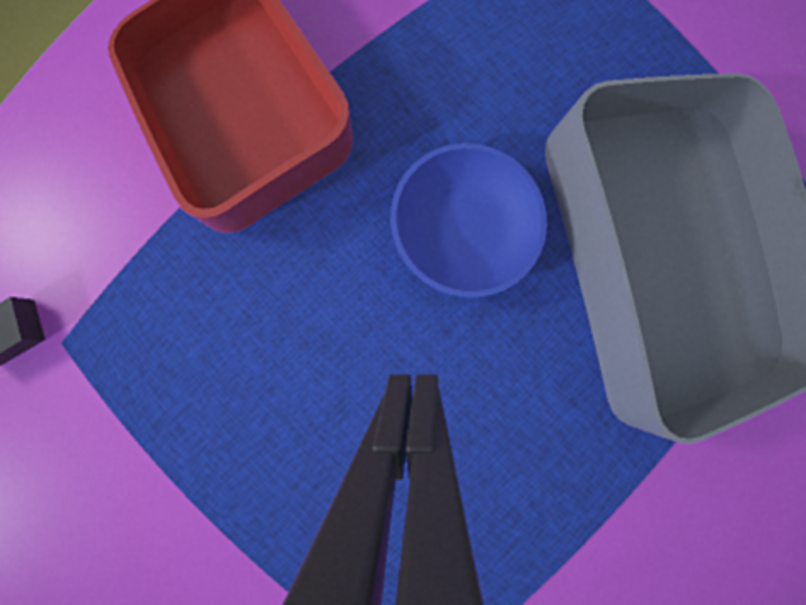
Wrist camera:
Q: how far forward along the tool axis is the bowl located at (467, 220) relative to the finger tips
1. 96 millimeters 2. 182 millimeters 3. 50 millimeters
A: 2
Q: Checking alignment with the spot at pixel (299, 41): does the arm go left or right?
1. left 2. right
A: 1
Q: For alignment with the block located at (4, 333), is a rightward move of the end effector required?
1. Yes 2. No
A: 2
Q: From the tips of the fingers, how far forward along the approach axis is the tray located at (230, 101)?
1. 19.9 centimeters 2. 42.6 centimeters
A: 1
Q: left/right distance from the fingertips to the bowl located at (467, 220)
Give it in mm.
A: 16 millimeters right
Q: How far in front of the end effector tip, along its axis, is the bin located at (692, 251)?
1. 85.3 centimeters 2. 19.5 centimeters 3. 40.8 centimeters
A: 2
